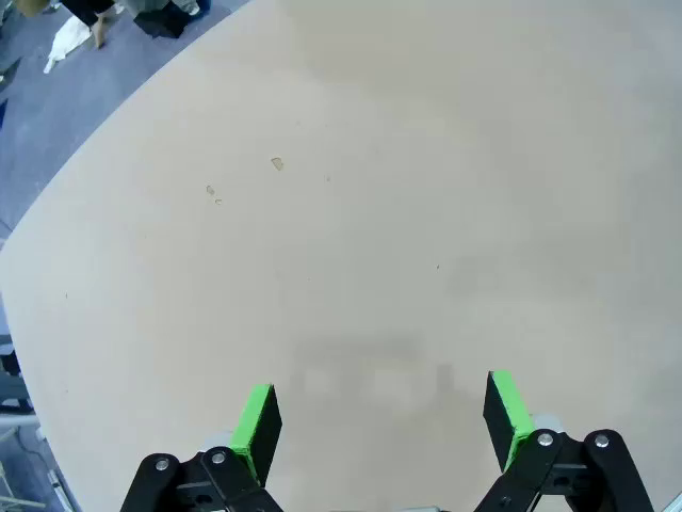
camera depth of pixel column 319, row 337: 25 cm.
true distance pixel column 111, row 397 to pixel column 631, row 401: 40 cm.
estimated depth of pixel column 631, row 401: 19 cm.
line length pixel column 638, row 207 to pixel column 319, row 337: 24 cm.
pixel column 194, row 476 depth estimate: 9 cm.
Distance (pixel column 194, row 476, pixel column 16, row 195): 241 cm.
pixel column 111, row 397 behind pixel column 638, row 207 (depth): 6 cm.
